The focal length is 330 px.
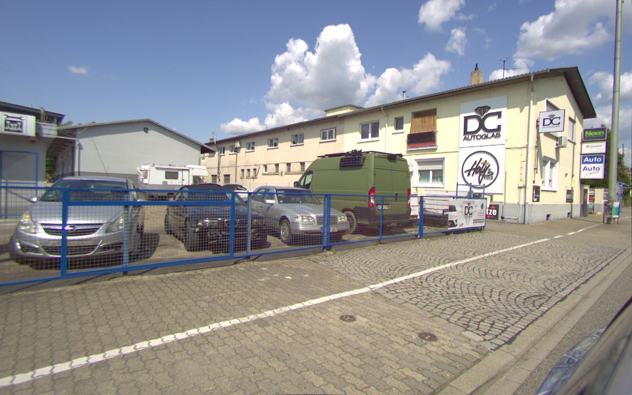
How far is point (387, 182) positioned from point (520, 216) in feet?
35.0

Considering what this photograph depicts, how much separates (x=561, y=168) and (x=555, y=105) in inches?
140

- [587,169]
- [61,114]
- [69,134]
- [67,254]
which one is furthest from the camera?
[61,114]

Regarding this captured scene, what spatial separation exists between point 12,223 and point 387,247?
22.8 feet

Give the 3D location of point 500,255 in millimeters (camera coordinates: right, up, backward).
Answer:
(4421, -1388, -7651)

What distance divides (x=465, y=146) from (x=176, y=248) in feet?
56.2

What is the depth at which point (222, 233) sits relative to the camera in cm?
657

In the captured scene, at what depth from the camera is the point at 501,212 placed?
56.9ft

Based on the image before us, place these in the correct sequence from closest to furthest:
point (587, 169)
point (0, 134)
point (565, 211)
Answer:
1. point (0, 134)
2. point (565, 211)
3. point (587, 169)

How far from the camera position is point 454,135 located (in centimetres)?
1942

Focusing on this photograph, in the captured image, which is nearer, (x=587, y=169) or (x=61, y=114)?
(x=587, y=169)

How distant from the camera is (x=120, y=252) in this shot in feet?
18.0

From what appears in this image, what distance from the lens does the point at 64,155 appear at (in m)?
38.4

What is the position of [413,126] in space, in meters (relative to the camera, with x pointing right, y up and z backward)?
(6.62, 4.21, -21.23)

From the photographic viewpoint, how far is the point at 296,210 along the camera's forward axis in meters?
7.98

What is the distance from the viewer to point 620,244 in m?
10.6

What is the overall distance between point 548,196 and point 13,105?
7836 cm

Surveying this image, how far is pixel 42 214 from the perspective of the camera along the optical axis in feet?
16.3

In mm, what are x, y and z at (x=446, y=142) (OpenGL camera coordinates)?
(8176, 3016, -19770)

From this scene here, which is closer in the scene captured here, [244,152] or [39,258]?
[39,258]

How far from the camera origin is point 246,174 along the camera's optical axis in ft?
125

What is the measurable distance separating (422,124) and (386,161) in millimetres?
12102

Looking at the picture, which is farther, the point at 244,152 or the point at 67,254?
the point at 244,152
